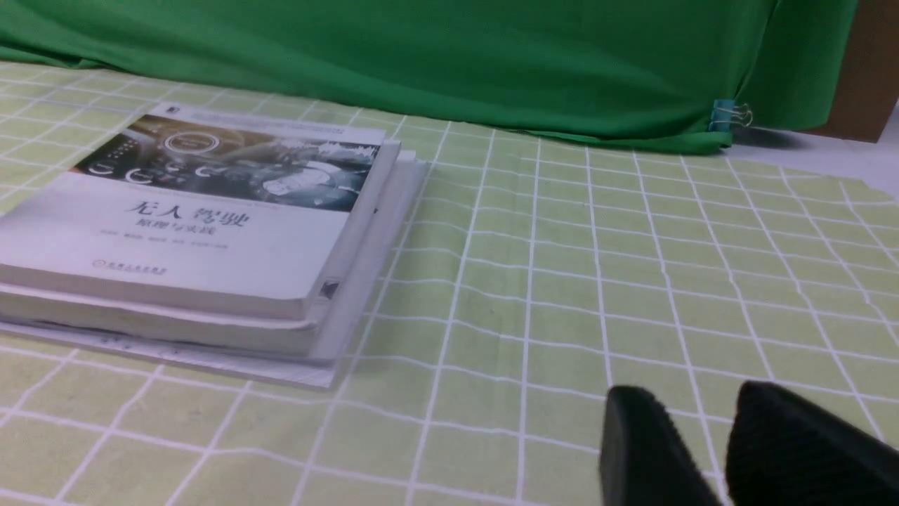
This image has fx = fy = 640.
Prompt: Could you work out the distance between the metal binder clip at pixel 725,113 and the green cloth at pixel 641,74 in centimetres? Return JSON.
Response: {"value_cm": 9.0}

